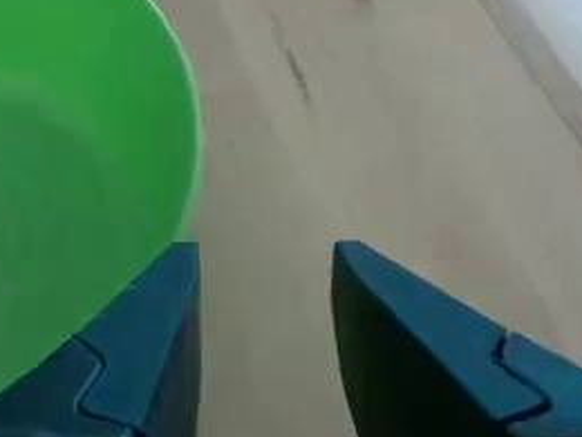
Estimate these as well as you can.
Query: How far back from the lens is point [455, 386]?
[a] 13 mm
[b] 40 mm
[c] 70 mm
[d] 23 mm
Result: c
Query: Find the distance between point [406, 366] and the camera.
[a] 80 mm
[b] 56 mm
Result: a
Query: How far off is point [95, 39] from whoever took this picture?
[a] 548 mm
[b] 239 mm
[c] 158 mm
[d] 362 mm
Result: c
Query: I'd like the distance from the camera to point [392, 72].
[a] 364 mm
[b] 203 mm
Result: b
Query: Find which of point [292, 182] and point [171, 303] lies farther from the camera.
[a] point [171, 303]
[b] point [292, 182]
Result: b
